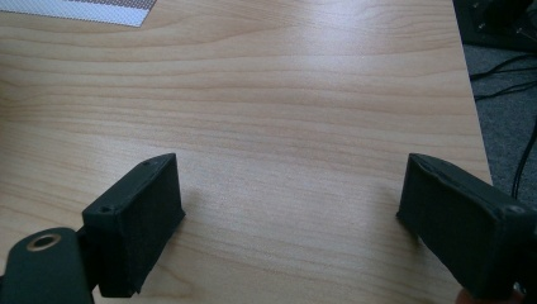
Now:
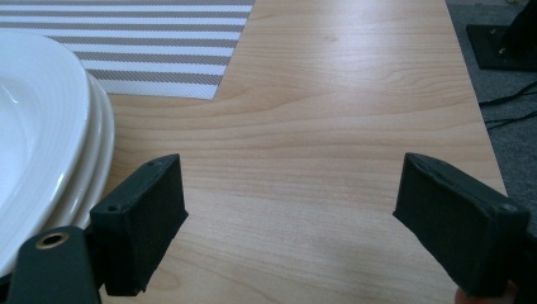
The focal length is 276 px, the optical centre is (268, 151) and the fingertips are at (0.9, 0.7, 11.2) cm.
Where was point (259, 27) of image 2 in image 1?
out of view
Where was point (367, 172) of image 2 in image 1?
[324, 123]
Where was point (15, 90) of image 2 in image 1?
out of view
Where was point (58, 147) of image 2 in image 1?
out of view
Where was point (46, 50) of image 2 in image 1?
out of view
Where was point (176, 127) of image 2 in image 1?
[87, 58]
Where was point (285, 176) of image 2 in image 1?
[219, 124]
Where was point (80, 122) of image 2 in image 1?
out of view
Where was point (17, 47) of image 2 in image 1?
out of view
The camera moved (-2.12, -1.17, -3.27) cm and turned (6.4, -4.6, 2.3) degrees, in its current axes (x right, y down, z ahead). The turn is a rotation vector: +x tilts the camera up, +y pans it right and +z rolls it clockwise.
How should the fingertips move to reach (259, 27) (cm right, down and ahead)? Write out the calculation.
Same point in image 1: out of view, so can't triangulate
Estimated depth ~ 24.2 cm
Right of the camera = (x - centre x) * depth / focal length = (259 - 268) * 24.2 / 276 = -0.8 cm
Down from the camera = (y - centre y) * depth / focal length = (27 - 151) * 24.2 / 276 = -10.9 cm
From the fingertips = (right, down, depth) - fingertips = (-0.8, -10.9, 24.2) - (0.9, 0.7, 11.2) = (-1.7, -11.6, 13.0) cm
Would the fingertips close on that exact spot? no
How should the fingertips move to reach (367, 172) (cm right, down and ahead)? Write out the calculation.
Same point in image 1: (324, 123)
Lens distortion: small
Without the rotation = (324, 123) rotated by (-6.4, 4.6, -2.3) degrees = (347, 151)
Parallax in y = 151 - 172 = -21 px
Pixels from centre = 151 - 151 = 0 px
Depth = (focal length * move down - pixels from centre * move ahead) / parallax = (276 * (-1.17) - 0 * (-3.27)) / (-21) = (-322.92 - 0) / (-21) = -322.92 / (-21) = 15.4 cm
Right of the camera = (x - centre x) * depth / focal length = (367 - 268) * 15.4 / 276 = 5.5 cm
Down from the camera = (y - centre y) * depth / focal length = (172 - 151) * 15.4 / 276 = 1.2 cm
From the fingertips = (right, down, depth) - fingertips = (5.5, 1.2, 15.4) - (0.9, 0.7, 11.2) = (4.6, 0.5, 4.2) cm
Would the fingertips close on that exact spot? no
